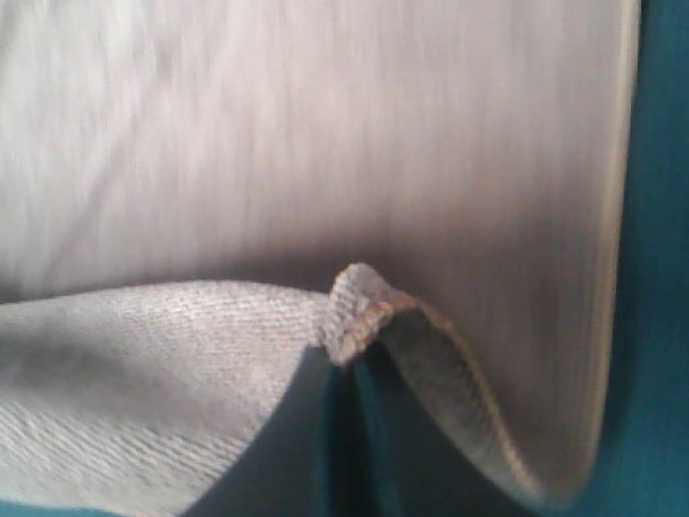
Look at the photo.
### Distance of the point at 237,53 from the lens?
A: 21.6 cm
B: 83.4 cm
C: 42.5 cm
D: 11.0 cm
A

### What distance separates the point at 206,246 from the camera?
A: 39.2 cm
B: 23.2 cm
B

### Depth order question: does the point at 468,24 come after the point at 277,165 going away from the camera?
A: Yes
B: No
B

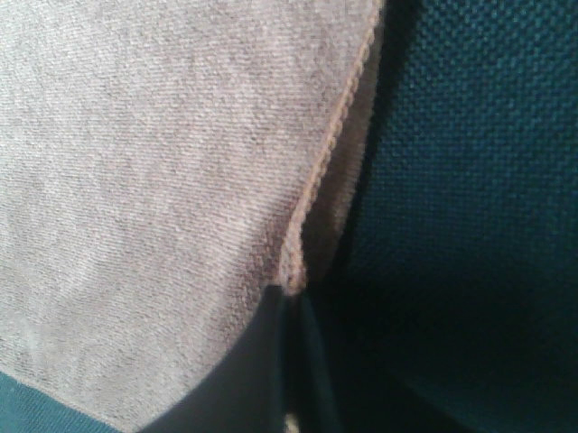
### Distance of the point at 111,338 from the lens?
A: 25.0 cm
B: 11.2 cm
C: 16.7 cm
C

### What distance separates the point at 551,136 from the camera?
A: 4.2 cm
B: 8.6 cm
B

### Depth order question: does the point at 258,336 come after the point at 125,271 going away from the camera?
A: Yes
B: No
B

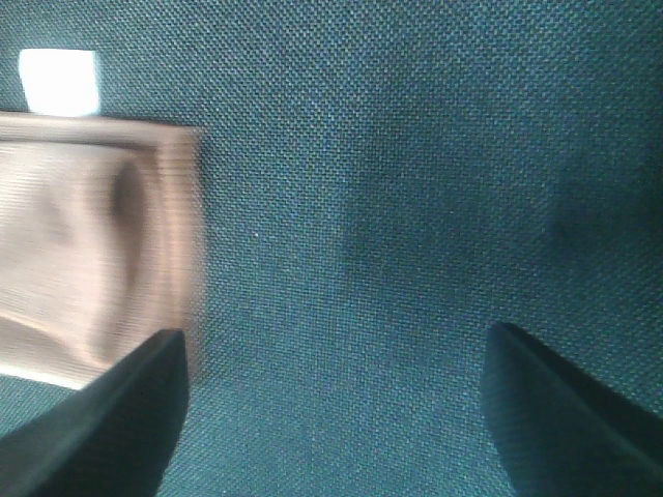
### Distance of the point at 605,413 from the lens?
A: 12.5 cm
B: 30.7 cm
C: 8.0 cm
D: 19.6 cm
C

### What distance separates the point at 350,156 from the camera?
A: 36.5 cm
B: 17.8 cm
B

